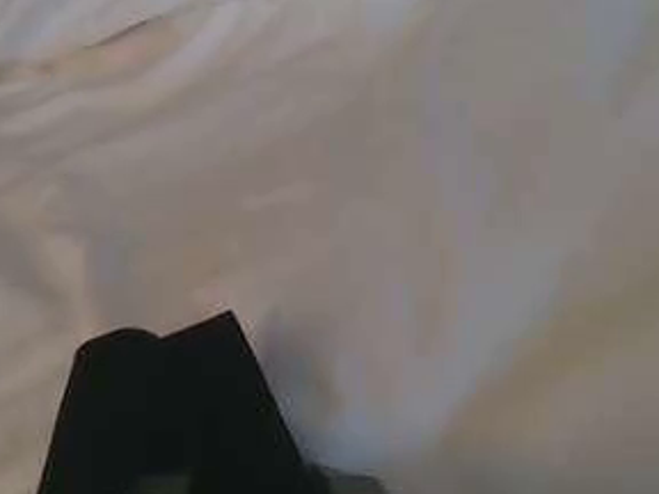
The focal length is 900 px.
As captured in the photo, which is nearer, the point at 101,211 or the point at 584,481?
the point at 584,481

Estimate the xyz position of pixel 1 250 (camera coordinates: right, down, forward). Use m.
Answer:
(-0.176, 0.002, 0.464)

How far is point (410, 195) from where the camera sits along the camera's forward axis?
280 mm

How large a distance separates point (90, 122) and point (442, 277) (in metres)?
0.366

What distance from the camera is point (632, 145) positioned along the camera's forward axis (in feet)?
0.782

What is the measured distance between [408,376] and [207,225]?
142 millimetres

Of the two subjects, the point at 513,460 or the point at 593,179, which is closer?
the point at 513,460

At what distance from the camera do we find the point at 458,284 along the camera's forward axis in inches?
9.49

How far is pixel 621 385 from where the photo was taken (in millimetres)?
196

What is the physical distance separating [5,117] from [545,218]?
1.776 ft

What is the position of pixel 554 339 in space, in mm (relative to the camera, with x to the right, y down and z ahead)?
(51, 22, 213)

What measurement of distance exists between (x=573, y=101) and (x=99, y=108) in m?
0.374

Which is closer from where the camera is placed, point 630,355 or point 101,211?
point 630,355

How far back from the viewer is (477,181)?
26.5cm

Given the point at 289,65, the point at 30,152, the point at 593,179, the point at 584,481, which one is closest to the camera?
the point at 584,481

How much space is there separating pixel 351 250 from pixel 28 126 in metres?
0.425

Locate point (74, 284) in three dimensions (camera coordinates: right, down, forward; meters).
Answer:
(-0.112, 0.017, 0.383)

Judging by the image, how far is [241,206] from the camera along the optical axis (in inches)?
13.47

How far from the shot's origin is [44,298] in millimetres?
394

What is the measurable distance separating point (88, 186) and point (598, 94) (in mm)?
284

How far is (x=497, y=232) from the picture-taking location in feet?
0.808

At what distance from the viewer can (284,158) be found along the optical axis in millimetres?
351

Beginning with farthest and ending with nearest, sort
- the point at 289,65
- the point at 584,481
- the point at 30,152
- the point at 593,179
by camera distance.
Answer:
the point at 30,152 > the point at 289,65 > the point at 593,179 > the point at 584,481
